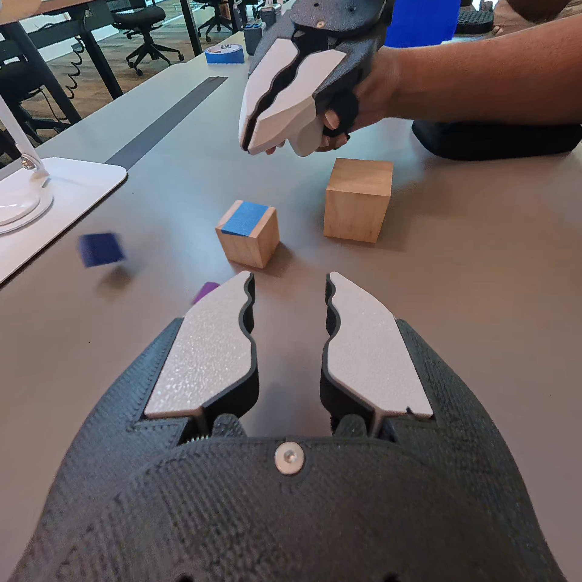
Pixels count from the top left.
> Tell me the distance from the viewpoint to pixel <189, 24>. Measure in centimetres.
238.7cm
> Tell me the distance from the viewpoint to pixel <449, 321>. Measure in centimetres.
18.3cm
> Tell me the distance from the viewpoint to pixel <91, 287>. Measure in centimetres.
22.0cm
> Tell me the distance from the viewpoint to pixel <551, 121>. Measure in centimetres.
27.5cm
> Tell me the distance from the viewpoint to pixel <439, 108>. Measure in centimetres.
25.7cm
